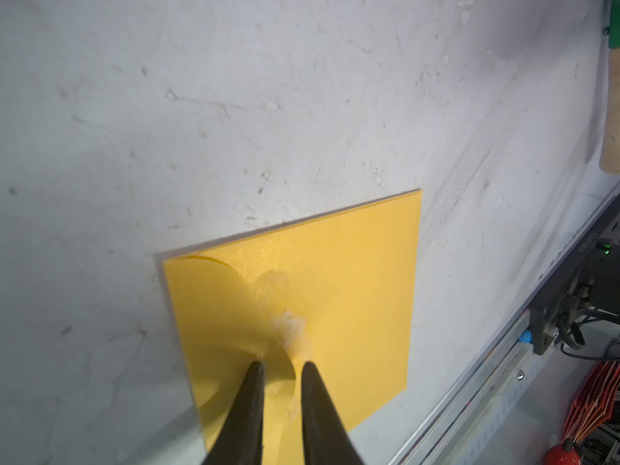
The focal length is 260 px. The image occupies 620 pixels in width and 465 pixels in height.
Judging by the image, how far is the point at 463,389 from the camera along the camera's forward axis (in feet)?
0.73

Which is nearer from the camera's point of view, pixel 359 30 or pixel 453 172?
pixel 359 30

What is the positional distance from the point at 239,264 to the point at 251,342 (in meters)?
0.03

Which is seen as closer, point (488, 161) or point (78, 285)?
point (78, 285)

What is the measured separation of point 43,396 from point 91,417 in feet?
0.05

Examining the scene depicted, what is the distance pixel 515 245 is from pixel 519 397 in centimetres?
20.8

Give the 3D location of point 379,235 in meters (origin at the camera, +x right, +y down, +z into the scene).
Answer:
(0.029, 0.001, 0.116)

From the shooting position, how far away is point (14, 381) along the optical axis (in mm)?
57

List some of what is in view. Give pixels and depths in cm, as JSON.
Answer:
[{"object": "yellow envelope", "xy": [343, 281], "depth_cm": 11.0}]

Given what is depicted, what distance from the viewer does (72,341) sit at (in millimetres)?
62

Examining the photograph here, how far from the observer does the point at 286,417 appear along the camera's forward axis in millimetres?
110

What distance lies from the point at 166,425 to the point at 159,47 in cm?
10.4

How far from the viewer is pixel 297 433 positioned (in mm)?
117

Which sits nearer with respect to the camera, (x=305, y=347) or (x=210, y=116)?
(x=210, y=116)

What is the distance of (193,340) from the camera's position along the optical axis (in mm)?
80

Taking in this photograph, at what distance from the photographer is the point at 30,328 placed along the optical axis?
56mm

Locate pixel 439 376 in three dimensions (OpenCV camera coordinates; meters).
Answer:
(0.086, 0.090, 0.186)

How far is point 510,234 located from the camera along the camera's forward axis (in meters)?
0.19
